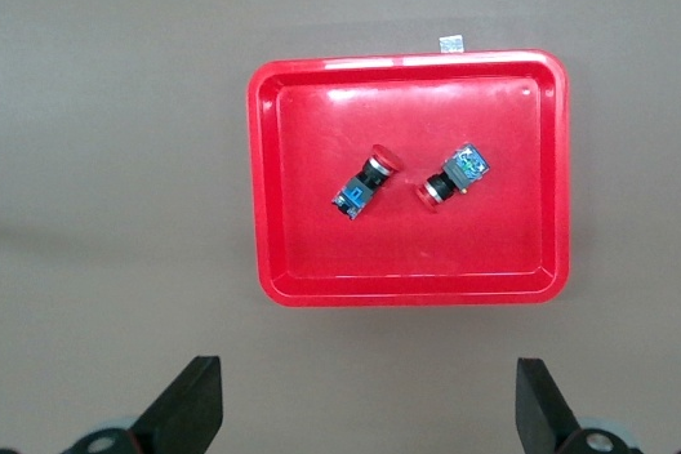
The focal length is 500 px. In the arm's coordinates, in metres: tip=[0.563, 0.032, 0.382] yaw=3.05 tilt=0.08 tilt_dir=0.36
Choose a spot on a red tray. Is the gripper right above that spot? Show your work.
Red tray: at (494, 245)
Spot straight below the gripper: (418, 196)
Gap right in the picture ≈ 0.082 m
Gap up in the picture ≈ -0.060 m
Picture right, in the arm's axes = (cos(yaw), sin(yaw)) = (cos(3.05), sin(3.05)) = (-0.996, 0.091)
Picture up, in the arm's axes = (-sin(yaw), cos(yaw)) = (-0.091, -0.996)
Move = gap right · picture right + gap up · picture up = 0.082 · (-0.996, 0.091) + (-0.060) · (-0.091, -0.996) = (-0.076, 0.067) m
Goal = tip + move = (0.563, 0.032) + (-0.076, 0.067) = (0.487, 0.099) m
Distance to move = √((-0.076)² + 0.067²) = 0.101 m
Lined up (within 0.02 m)? 0.101 ≥ 0.02, so no
